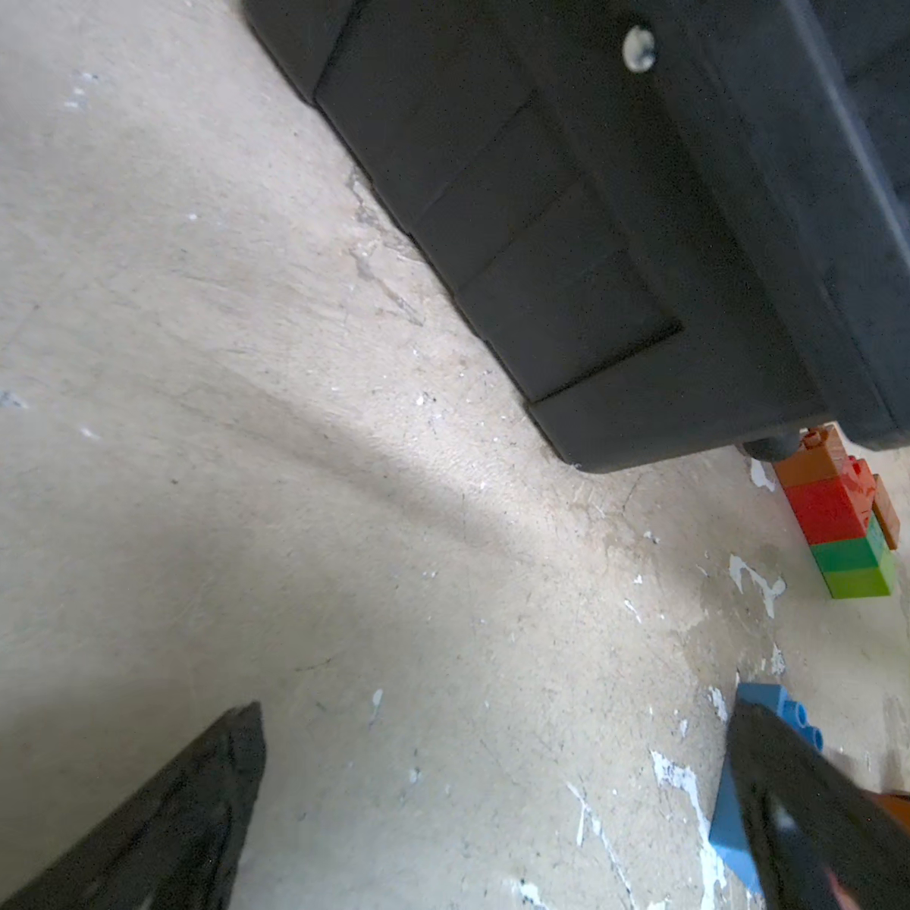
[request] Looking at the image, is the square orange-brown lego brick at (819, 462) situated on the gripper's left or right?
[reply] right
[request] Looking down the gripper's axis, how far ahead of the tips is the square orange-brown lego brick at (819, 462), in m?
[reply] 0.201
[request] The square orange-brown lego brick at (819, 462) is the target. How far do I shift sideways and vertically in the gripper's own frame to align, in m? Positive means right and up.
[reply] [0.186, -0.055]
